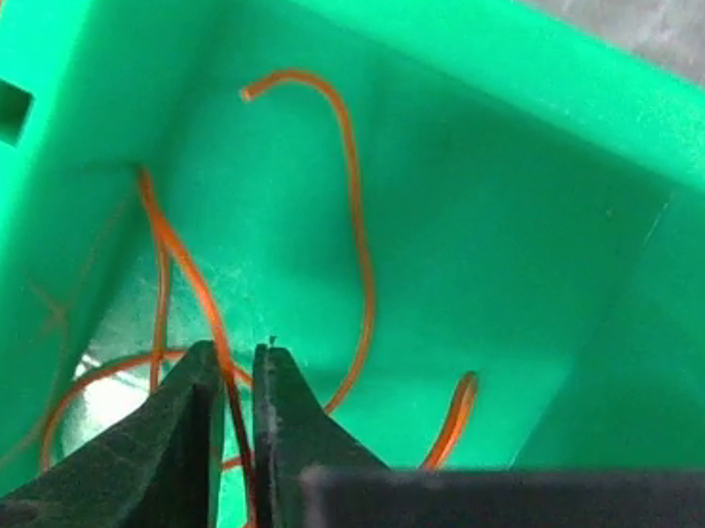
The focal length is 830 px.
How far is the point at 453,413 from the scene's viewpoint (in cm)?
18.5

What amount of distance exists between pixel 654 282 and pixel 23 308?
11.6 cm

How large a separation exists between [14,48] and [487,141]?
10.4 centimetres

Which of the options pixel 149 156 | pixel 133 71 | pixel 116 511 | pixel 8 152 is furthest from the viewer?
pixel 149 156

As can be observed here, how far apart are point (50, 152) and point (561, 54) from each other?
60mm

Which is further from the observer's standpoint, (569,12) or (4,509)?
(569,12)

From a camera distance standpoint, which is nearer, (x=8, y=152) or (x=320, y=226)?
(x=8, y=152)

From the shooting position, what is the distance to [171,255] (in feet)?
0.579

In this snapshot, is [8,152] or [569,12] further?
[569,12]

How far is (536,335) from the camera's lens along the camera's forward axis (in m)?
0.181

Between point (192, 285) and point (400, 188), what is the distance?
4.9cm

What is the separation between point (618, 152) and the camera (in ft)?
0.310

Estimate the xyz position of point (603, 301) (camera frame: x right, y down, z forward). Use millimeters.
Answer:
(52, 8, 179)

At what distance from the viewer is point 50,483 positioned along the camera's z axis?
8.0 cm

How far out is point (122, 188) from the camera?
0.490 feet

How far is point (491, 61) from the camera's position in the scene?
0.091 metres

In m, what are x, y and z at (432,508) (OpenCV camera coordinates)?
(0.003, 0.010, 0.034)

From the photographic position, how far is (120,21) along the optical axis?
0.102 meters

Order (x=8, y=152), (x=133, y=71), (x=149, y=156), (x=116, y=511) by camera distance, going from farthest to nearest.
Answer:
1. (x=149, y=156)
2. (x=133, y=71)
3. (x=8, y=152)
4. (x=116, y=511)

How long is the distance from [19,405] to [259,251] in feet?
0.198

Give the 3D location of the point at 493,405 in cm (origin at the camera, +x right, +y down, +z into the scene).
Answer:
(3.0, 3.1, 18.5)

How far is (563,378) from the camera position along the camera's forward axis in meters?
0.184

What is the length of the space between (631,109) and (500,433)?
10.9 centimetres
